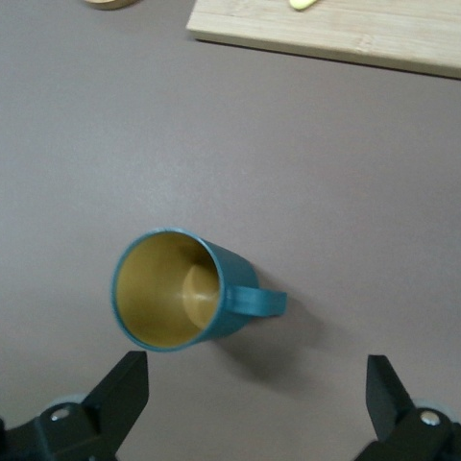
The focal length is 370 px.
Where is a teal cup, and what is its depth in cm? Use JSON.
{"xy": [185, 292], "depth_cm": 32.6}
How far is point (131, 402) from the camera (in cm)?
13.6
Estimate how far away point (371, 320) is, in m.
0.301
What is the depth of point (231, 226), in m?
0.345
